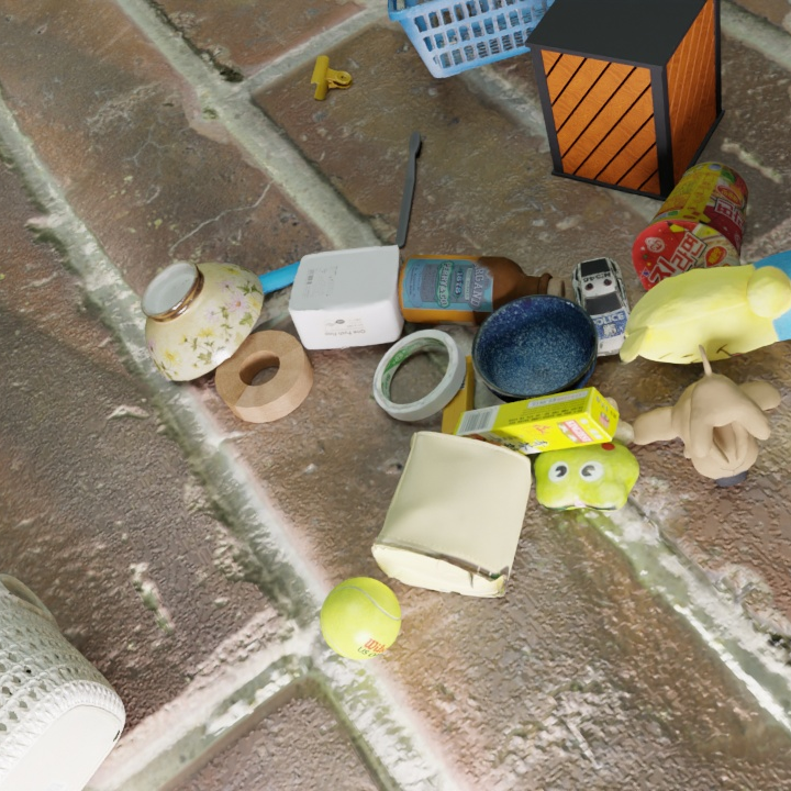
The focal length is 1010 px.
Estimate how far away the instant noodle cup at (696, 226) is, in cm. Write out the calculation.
Opposite edges: (732, 169), (645, 288)
Actual size ~ 13.9 cm
Size in pixels = sqrt((732 - 645)**2 + (288 - 169)**2) = 147 px
Depth = focal length * actual size / size in pixels = 1010 * 13.9 / 147 = 95.5 cm
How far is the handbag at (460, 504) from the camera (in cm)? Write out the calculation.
Opposite edges: (472, 438), (433, 591)
Actual size ~ 13.1 cm
Size in pixels = sqrt((472 - 433)**2 + (591 - 438)**2) = 158 px
Depth = focal length * actual size / size in pixels = 1010 * 13.1 / 158 = 83.7 cm
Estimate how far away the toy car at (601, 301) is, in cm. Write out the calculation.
Opposite edges: (591, 258), (614, 355)
Actual size ~ 9.3 cm
Size in pixels = sqrt((614 - 591)**2 + (355 - 258)**2) = 100 px
Depth = focal length * actual size / size in pixels = 1010 * 9.3 / 100 = 93.9 cm
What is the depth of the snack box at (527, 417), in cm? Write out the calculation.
Opposite edges: (455, 433), (617, 408)
Actual size ~ 13.9 cm
Size in pixels = sqrt((617 - 455)**2 + (433 - 408)**2) = 164 px
Depth = focal length * actual size / size in pixels = 1010 * 13.9 / 164 = 85.6 cm
